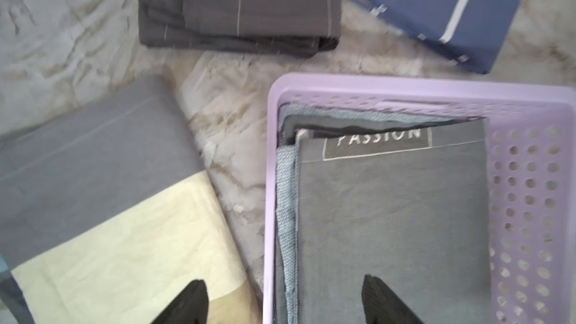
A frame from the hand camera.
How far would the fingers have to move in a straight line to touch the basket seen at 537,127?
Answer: 26.4 cm.
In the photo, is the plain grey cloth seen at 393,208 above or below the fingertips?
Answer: Above.
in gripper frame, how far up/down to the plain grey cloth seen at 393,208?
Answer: Down: 4.7 cm.
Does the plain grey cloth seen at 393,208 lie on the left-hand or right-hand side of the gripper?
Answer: Right.
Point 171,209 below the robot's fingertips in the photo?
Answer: No.
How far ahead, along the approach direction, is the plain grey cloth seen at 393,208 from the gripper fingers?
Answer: 10.7 cm.
